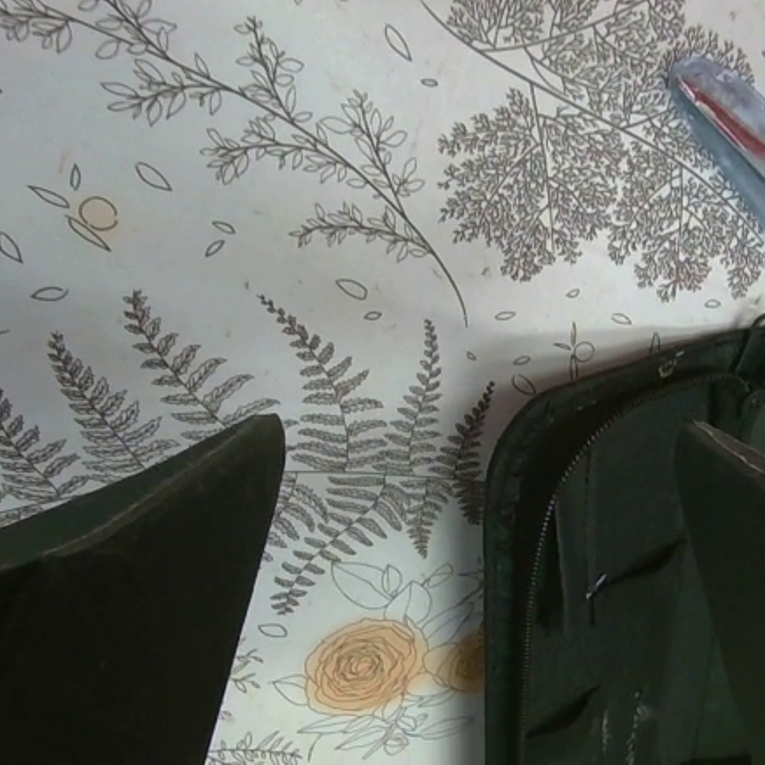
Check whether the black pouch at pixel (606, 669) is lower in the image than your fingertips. Yes.
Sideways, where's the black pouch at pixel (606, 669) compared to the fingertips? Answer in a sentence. Measured sideways from the fingers, the position of the black pouch at pixel (606, 669) is 1.8 inches right.
